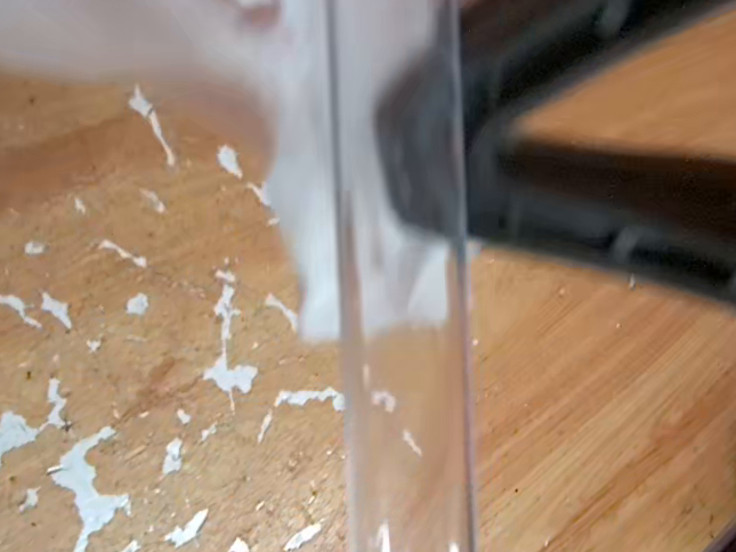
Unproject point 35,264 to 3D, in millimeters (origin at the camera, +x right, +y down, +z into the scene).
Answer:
(-89, -1, 222)

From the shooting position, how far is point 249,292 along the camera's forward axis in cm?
25.4

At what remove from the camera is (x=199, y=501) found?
23.9 cm

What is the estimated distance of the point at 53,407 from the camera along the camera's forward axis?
0.221m

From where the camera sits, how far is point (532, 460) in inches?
12.46

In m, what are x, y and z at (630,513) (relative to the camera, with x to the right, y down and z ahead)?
(0.128, 0.108, 0.349)

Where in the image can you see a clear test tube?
(402, 464)

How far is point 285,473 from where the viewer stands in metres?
0.256

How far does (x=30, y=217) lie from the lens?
0.728ft

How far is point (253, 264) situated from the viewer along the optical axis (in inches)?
10.05

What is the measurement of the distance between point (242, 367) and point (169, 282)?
3.4 cm

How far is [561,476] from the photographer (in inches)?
12.82

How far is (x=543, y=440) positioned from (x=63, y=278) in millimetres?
198

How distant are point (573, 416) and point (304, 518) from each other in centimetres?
13.7

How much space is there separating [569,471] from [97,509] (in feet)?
0.657
